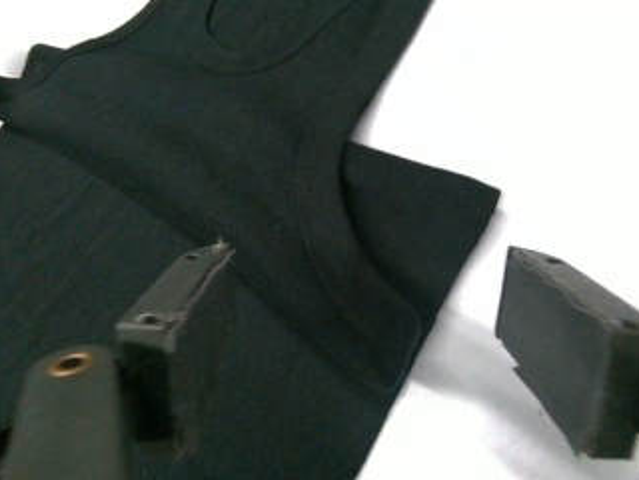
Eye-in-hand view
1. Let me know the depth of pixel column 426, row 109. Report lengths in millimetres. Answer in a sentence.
Along the camera's viewing axis, pixel column 426, row 109 is 177 millimetres out.
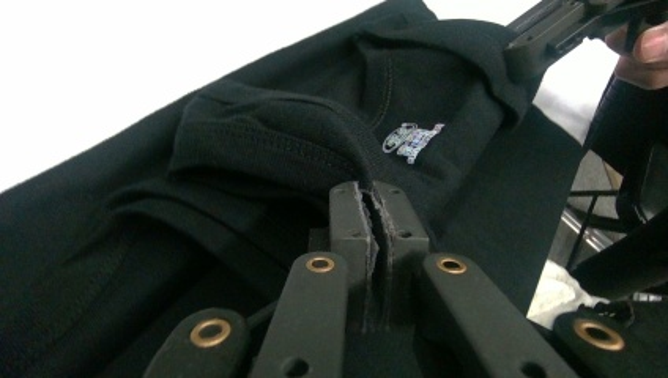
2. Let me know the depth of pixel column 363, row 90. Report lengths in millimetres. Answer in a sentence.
Along the camera's viewing axis, pixel column 363, row 90 is 217 millimetres out.
